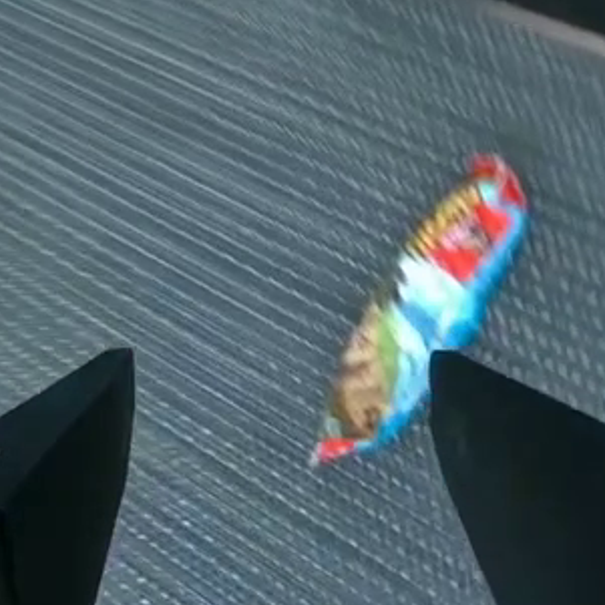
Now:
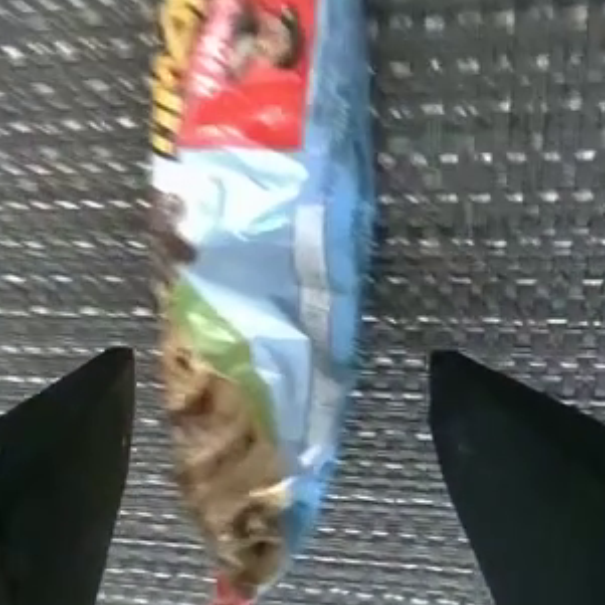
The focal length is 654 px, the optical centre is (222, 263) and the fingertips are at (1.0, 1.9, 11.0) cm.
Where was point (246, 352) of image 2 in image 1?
[396, 352]
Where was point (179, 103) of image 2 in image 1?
[431, 250]
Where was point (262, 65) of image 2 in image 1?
[470, 247]
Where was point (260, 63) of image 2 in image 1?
[470, 246]
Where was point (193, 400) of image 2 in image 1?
[358, 364]
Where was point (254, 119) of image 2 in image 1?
[455, 264]
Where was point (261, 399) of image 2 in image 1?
[393, 373]
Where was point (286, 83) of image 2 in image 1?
[474, 258]
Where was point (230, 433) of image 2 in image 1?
[370, 382]
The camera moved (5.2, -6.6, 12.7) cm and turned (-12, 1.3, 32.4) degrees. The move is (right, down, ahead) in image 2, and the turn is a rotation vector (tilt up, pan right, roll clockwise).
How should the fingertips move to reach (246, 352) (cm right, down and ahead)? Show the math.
In image 1: (396, 352)
Lens distortion: small
With the camera's turn undone = (396, 352) rotated by (12, -1.3, -32.4) degrees = (365, 118)
Shift in y = 118 − 352 = -234 px
Pixels from centre = 118 − 263 = -145 px
Depth = (focal length × move down − pixels from centre × move ahead) ÷ shift = (654 × (-6.6) − (-145) × 12.7) ÷ (-234) = (-4316.4 − (-1841.5)) ÷ (-234) = -2474.9 ÷ (-234) = 10.6 cm
Right of the camera = (x − centre x) × depth ÷ focal length = (246 − 222) × 10.6 ÷ 654 = 0.4 cm
Down from the camera = (y − centre y) × depth ÷ focal length = (352 − 263) × 10.6 ÷ 654 = 1.4 cm
From the fingertips = (right, down, depth) − fingertips = (0.4, 1.4, 10.6) − (1.0, 1.9, 11.0) = (-0.6, -0.5, -0.4) cm
Would closing now pinch that exact spot? yes
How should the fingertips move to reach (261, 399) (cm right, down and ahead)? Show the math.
In image 1: (393, 373)
Lens distortion: small
With the camera's turn undone = (393, 373) rotated by (12, -1.3, -32.4) degrees = (373, 138)
Shift in y = 138 − 399 = -261 px
Pixels from centre = 138 − 263 = -125 px
Depth = (focal length × move down − pixels from centre × move ahead) ÷ shift = (654 × (-6.6) − (-125) × 12.7) ÷ (-261) = (-4316.4 − (-1587.5)) ÷ (-261) = -2728.9 ÷ (-261) = 10.5 cm
Right of the camera = (x − centre x) × depth ÷ focal length = (261 − 222) × 10.5 ÷ 654 = 0.6 cm
Down from the camera = (y − centre y) × depth ÷ focal length = (399 − 263) × 10.5 ÷ 654 = 2.2 cm
From the fingertips = (right, down, depth) − fingertips = (0.6, 2.2, 10.5) − (1.0, 1.9, 11.0) = (-0.4, 0.3, -0.5) cm
Would closing now pinch that exact spot? yes
